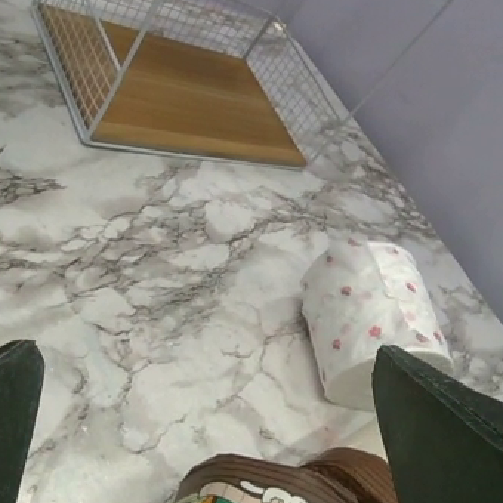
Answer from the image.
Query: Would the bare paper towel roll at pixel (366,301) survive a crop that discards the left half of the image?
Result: yes
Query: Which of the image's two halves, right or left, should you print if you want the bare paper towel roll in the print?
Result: right
